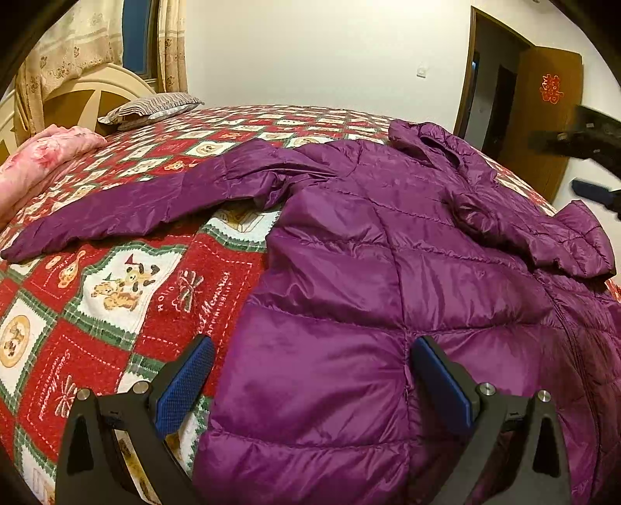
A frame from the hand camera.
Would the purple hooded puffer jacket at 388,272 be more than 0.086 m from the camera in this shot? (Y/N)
Y.
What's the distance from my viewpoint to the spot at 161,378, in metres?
0.068
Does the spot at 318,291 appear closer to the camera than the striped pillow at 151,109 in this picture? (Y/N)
Y.
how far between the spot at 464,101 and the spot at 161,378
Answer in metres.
2.640
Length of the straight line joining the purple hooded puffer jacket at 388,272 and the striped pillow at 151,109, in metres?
1.424
